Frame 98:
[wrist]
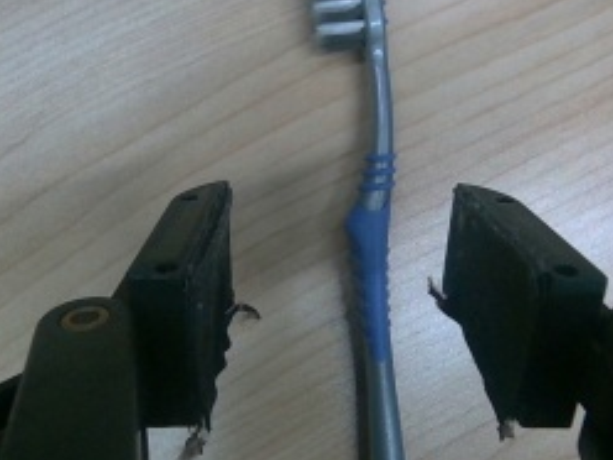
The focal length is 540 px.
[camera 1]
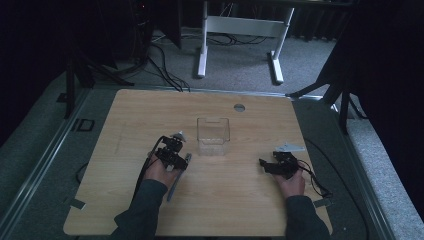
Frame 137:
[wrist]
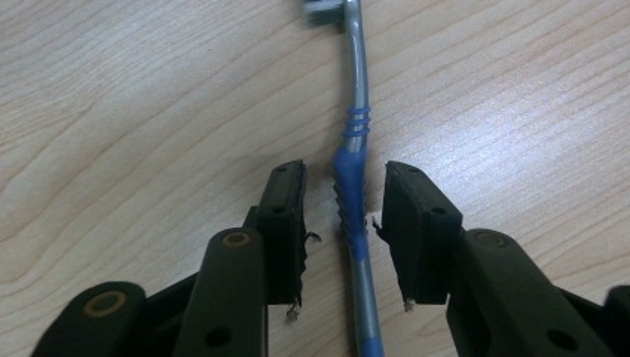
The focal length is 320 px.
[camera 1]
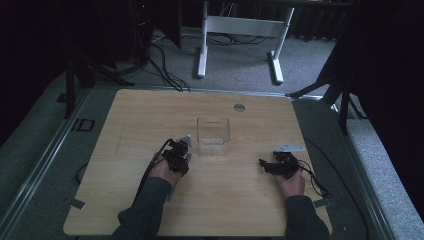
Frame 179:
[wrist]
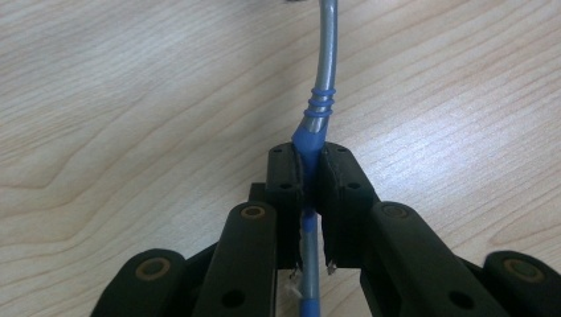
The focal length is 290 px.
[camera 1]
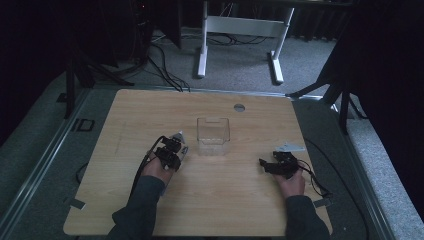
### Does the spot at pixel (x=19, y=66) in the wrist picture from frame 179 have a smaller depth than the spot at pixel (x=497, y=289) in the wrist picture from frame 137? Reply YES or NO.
NO

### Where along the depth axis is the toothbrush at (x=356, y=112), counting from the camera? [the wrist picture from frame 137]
10.5 centimeters

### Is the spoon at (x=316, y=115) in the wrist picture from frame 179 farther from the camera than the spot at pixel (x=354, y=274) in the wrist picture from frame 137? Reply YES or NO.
NO

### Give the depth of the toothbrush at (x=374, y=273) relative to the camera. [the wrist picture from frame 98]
13.6 centimeters

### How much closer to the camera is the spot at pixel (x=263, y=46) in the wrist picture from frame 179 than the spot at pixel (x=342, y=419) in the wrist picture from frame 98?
2.4 centimeters

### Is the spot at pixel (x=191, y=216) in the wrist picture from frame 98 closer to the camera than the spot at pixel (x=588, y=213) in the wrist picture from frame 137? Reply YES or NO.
YES

